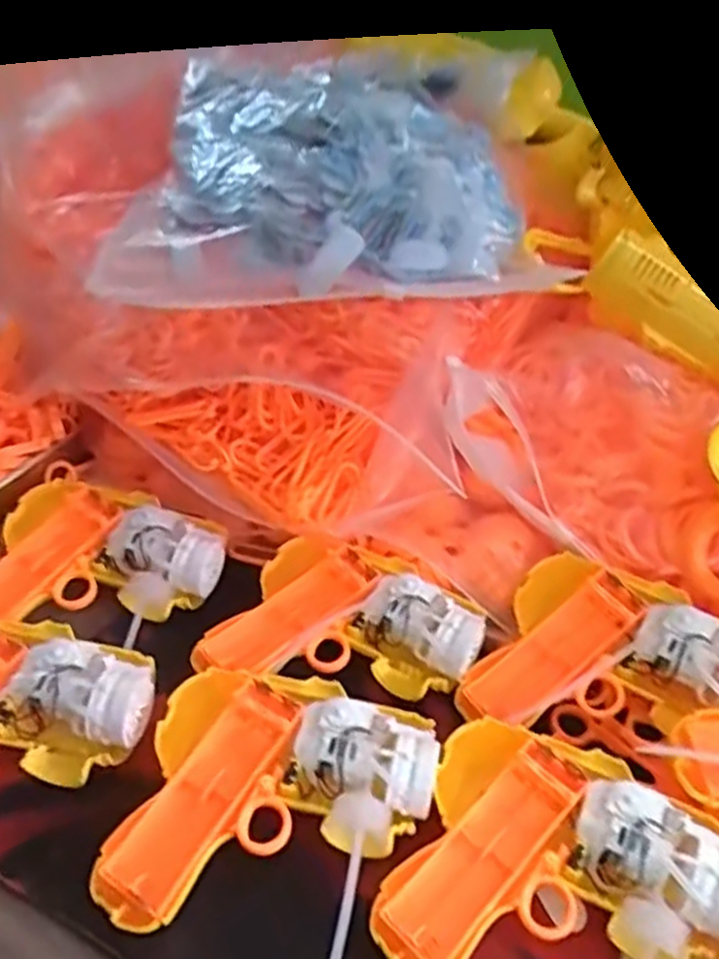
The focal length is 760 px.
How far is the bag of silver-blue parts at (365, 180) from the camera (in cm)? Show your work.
Endpoints: (85, 282), (583, 273)
True size ≈ 34.8 cm
Size in the image = √((583 − 85)² + (282 − 273)²) = 498 px
Distance from the camera = focal length × true size / size in the image = 760 × 34.8 / 498 = 53.1 cm
